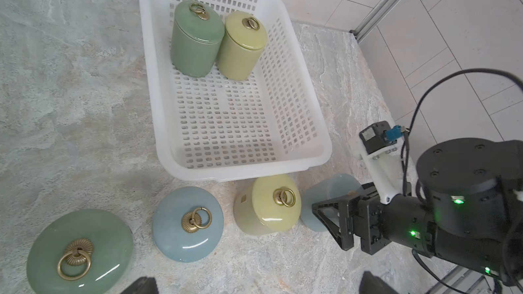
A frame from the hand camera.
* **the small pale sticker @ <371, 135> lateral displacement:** 146 mm right
